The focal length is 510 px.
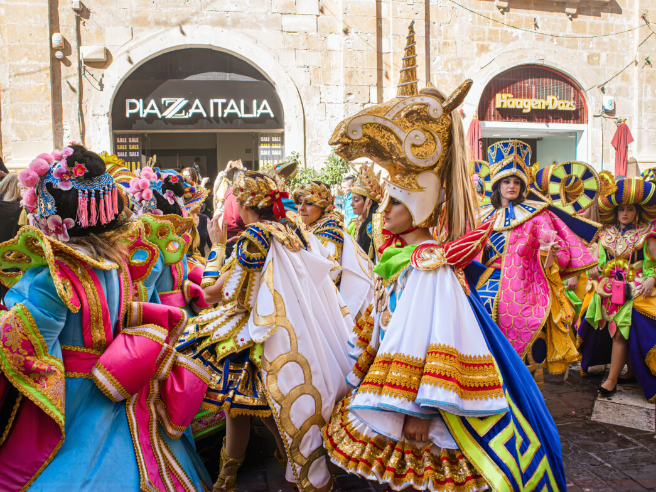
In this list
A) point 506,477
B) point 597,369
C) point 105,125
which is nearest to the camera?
point 506,477

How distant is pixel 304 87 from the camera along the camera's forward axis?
12.8m

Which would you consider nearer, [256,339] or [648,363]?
[256,339]

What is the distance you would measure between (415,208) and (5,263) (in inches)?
71.2

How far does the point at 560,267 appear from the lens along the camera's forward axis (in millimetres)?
4498

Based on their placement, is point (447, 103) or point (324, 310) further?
point (324, 310)

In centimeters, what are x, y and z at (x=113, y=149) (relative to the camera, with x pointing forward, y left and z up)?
(1230, 518, 233)

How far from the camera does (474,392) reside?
7.00 ft

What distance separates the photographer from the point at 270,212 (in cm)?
347

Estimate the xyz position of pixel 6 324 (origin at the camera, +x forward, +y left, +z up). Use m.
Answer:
(1.95, 1.23, -0.30)

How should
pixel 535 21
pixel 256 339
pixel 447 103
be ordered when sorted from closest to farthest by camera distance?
1. pixel 447 103
2. pixel 256 339
3. pixel 535 21

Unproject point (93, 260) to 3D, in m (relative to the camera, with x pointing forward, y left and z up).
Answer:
(2.18, 1.00, -0.06)

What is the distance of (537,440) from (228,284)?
193 cm

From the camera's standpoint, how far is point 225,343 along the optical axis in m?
3.22

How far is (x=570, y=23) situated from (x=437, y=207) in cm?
1492

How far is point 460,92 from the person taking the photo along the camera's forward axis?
2.36 m

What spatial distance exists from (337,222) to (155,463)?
10.1 feet

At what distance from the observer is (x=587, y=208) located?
5.00 m

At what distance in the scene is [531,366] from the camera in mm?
4561

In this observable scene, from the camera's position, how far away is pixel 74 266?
2.19 meters

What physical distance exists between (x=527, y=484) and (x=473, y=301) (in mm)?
790

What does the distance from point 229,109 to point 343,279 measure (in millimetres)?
9113
